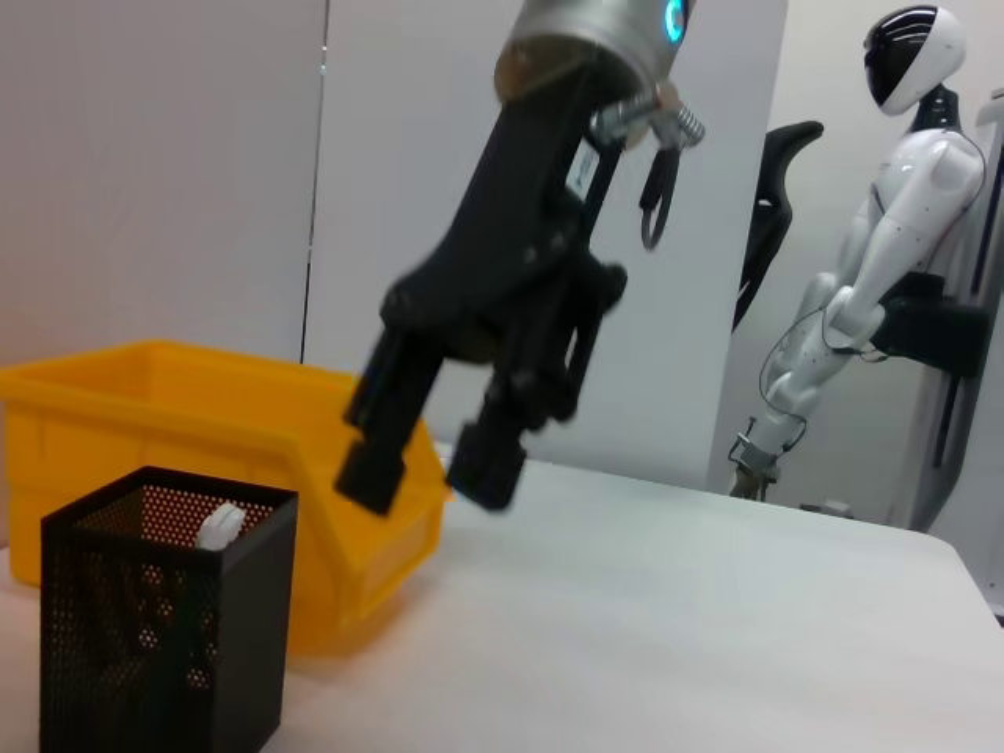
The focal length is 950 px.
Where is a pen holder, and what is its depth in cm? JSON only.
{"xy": [165, 631], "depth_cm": 35.0}
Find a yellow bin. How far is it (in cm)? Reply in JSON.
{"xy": [96, 416], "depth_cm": 48.1}
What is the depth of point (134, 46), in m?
0.616
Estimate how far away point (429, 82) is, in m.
0.851
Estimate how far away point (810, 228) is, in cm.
248.1
